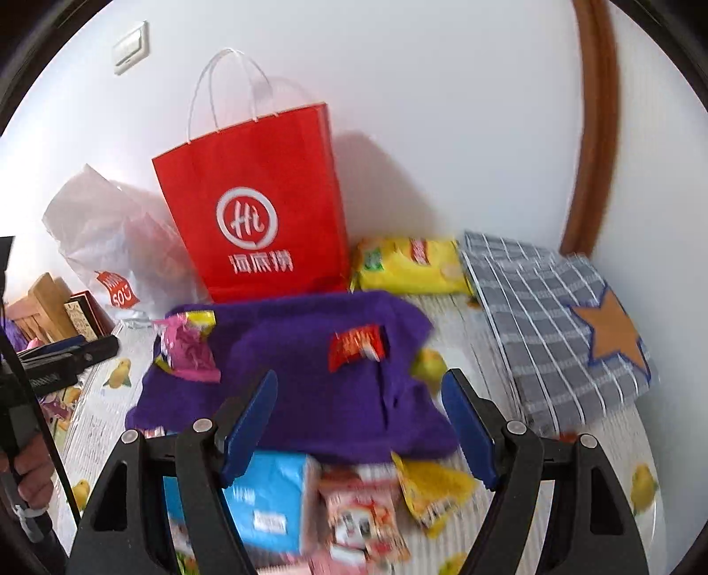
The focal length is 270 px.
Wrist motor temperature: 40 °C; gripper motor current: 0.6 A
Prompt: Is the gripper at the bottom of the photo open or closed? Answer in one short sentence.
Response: The gripper is open.

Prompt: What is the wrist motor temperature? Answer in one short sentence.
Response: The wrist motor temperature is 40 °C.

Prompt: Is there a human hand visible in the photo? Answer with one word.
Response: Yes

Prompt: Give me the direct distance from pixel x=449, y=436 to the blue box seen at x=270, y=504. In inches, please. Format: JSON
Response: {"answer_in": 6.9}

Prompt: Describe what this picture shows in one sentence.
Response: A gripper with two blue-padded fingers faces a table holding a purple cloth, colorful snack packages, a red shopping bag, a white plastic bag and a grey checked fabric item with a star, while a hand holds another black device at the left.

